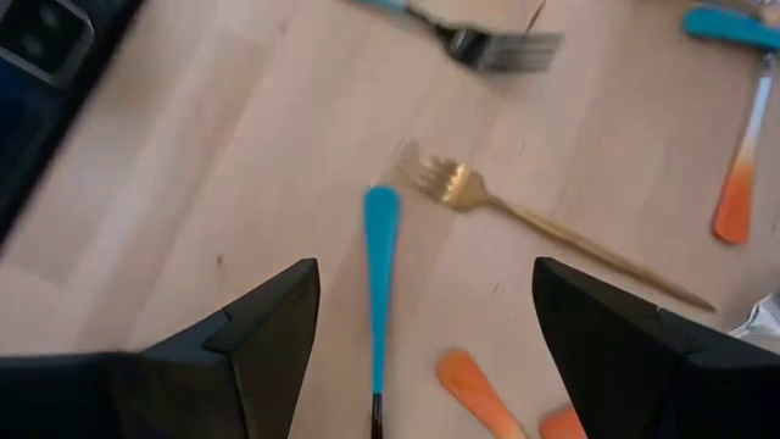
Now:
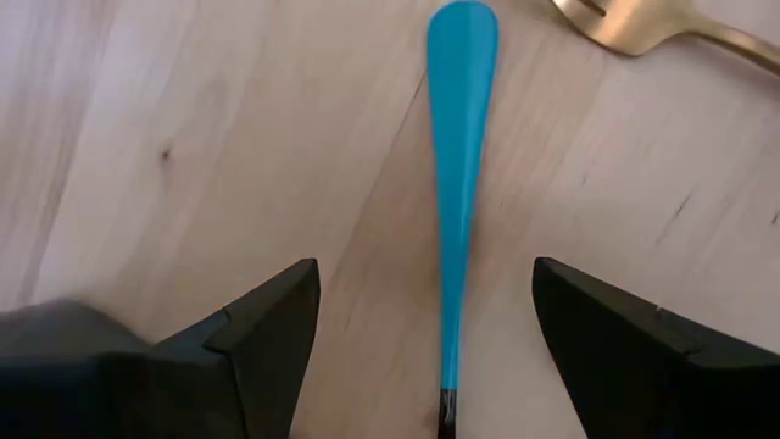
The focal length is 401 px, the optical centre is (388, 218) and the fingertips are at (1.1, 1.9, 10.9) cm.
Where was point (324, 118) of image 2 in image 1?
[307, 244]
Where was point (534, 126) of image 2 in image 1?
[419, 245]
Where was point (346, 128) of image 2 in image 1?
[319, 249]
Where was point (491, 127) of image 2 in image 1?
[398, 245]
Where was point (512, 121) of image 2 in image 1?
[409, 241]
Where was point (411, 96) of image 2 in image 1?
[353, 235]
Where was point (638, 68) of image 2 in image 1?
[468, 217]
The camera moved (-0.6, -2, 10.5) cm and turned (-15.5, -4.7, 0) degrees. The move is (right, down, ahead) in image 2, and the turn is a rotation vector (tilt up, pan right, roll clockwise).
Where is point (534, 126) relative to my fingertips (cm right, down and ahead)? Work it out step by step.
Match in image 1: (419, 245)
Lens distortion: small
Corrected for the turn = (419, 245) rotated by (15.5, 4.7, 0) degrees = (453, 135)
Shift in x = 453 - 534 = -81 px
Pixels from centre = 453 - 388 = 65 px
Depth = (focal length * move right - pixels from centre * move ahead) / shift = (401 * (-0.6) - 65 * 10.5) / (-81) = (-240.6 - 682.5) / (-81) = -923.1 / (-81) = 11.4 cm
Right of the camera = (x - centre x) * depth / focal length = (534 - 388) * 11.4 / 401 = 4.2 cm
Down from the camera = (y - centre y) * depth / focal length = (126 - 218) * 11.4 / 401 = -2.6 cm
From the fingertips = (right, down, depth) - fingertips = (4.2, -2.6, 11.4) - (1.1, 1.9, 10.9) = (3.1, -4.5, 0.5) cm
If I closed now, would that point be between the fingertips? no
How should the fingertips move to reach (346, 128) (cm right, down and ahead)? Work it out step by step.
Match in image 1: (319, 249)
Lens distortion: small, but the point shifts too little to triangulate reliably
Depth ≈ 12.2 cm
Right of the camera = (x - centre x) * depth / focal length = (346 - 388) * 12.2 / 401 = -1.3 cm
Down from the camera = (y - centre y) * depth / focal length = (128 - 218) * 12.2 / 401 = -2.7 cm
From the fingertips = (right, down, depth) - fingertips = (-1.3, -2.7, 12.2) - (1.1, 1.9, 10.9) = (-2.4, -4.6, 1.3) cm
If I closed now, would that point be between the fingertips? no
